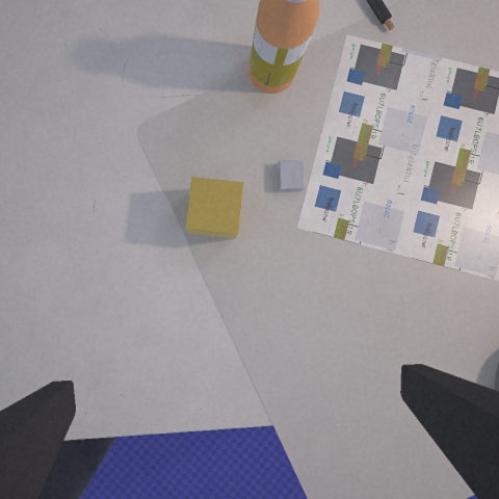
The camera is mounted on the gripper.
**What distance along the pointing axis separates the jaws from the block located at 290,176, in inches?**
10.7 inches

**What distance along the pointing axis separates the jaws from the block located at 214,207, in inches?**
9.2 inches

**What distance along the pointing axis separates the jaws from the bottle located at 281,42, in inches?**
8.6 inches

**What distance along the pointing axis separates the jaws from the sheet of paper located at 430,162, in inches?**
11.1 inches

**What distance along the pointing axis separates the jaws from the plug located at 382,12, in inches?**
12.0 inches

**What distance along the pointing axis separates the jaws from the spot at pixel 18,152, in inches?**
11.8 inches

